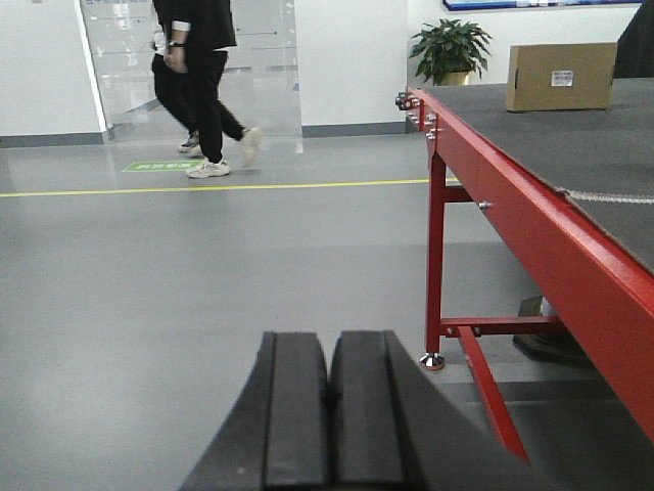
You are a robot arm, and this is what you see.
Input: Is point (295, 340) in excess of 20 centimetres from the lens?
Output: no
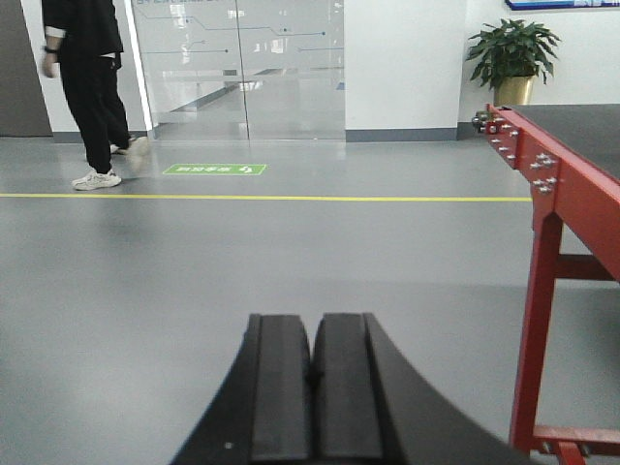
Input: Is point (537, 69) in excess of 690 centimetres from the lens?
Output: no
